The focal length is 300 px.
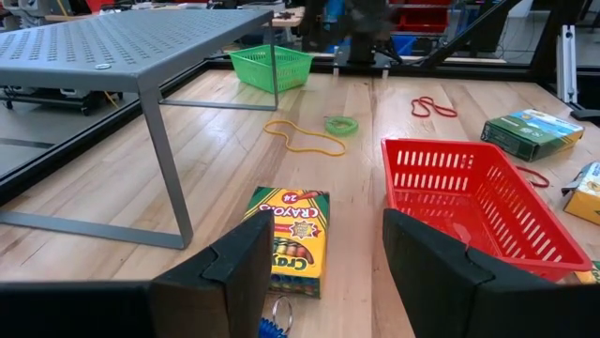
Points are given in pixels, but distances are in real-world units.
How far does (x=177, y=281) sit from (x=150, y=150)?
40.8cm

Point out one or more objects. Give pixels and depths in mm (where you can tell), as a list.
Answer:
- yellow band [305,138]
- blue rubber band [272,324]
- crayon box [292,235]: 246 mm

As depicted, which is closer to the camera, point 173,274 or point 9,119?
point 173,274

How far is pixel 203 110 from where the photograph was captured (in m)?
0.533

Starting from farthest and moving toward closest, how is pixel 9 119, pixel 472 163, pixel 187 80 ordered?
pixel 9 119 → pixel 187 80 → pixel 472 163

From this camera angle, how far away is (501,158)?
0.923 feet

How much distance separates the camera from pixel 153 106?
200 millimetres

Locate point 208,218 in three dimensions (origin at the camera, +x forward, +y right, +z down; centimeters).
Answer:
(30.5, -9.4, 4.7)

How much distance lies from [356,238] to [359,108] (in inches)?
11.97

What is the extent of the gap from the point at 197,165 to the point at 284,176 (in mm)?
115

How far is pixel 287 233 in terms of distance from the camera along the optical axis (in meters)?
0.248

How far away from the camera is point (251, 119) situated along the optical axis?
49.5 centimetres

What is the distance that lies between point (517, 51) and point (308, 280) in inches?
171.00

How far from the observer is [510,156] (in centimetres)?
38.9

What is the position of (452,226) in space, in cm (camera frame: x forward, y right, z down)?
(28.3, 14.0, 5.1)

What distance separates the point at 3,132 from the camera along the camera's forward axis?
238.6 centimetres

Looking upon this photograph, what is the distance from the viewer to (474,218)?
29.2cm
